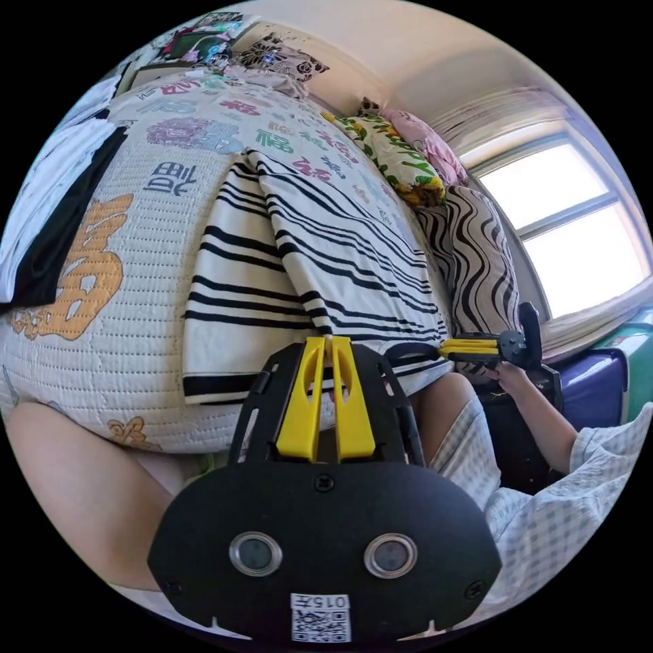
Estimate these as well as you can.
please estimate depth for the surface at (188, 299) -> Roughly 12.5 cm.
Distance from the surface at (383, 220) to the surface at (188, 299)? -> 52.0 cm
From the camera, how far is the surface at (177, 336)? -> About 12.1 cm.
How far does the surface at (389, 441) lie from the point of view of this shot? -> It's about 6.2 cm away.
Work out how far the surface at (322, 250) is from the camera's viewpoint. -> It's about 24.8 cm away.
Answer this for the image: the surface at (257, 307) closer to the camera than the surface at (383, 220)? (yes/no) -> Yes.
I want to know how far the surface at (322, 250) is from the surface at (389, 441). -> Around 24.3 cm, point to point.
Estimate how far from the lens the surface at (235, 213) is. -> It's roughly 17.9 cm from the lens.
